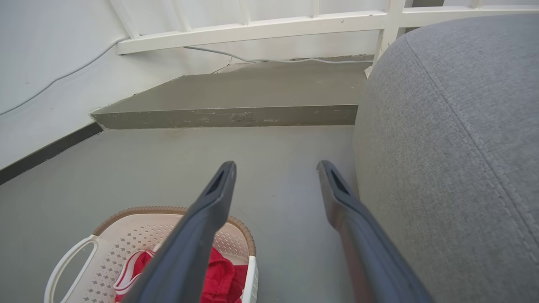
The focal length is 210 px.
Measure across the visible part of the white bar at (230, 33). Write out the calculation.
Real size ≈ 82.6 cm
Edges: (118, 44), (386, 18)
Size in the image = √((386 − 118)² + (44 − 18)²) = 269 px
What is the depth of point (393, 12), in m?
0.52
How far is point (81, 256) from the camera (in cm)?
44.7
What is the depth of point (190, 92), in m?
0.76
